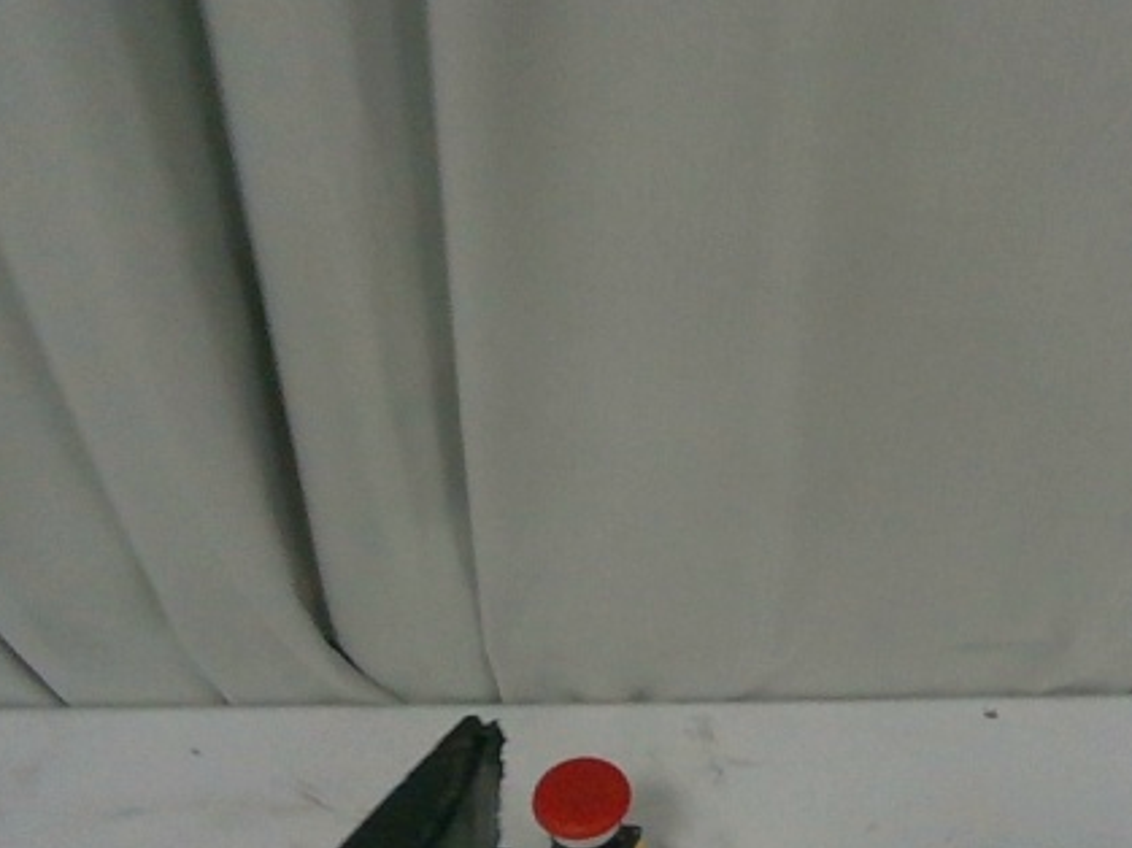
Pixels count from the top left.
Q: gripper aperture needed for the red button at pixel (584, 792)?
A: 3 centimeters.
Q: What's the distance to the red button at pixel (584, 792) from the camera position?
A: 41 centimeters.
